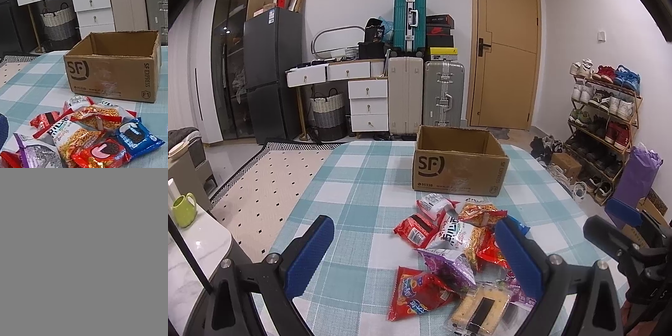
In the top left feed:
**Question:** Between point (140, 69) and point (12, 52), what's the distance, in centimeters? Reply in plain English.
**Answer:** Point (140, 69) and point (12, 52) are 235.0 cm apart.

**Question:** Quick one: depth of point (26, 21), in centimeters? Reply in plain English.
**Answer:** Point (26, 21) sits 227.1 cm from the camera.

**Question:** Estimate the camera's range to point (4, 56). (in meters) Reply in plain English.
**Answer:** Point (4, 56) has a depth from the camera of 2.525 m.

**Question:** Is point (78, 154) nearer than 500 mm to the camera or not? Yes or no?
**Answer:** yes

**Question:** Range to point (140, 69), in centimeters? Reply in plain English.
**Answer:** Point (140, 69) has a depth from the camera of 38.9 cm.

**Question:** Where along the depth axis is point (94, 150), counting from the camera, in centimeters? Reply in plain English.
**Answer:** Point (94, 150) sits 29.5 cm from the camera.

